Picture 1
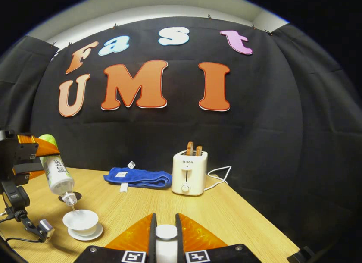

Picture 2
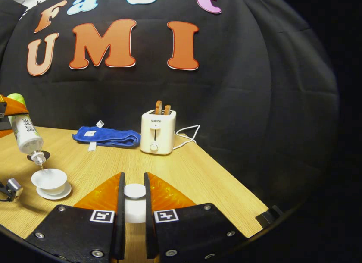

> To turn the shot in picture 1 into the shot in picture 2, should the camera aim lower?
Yes
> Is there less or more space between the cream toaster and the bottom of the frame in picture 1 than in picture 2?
Less
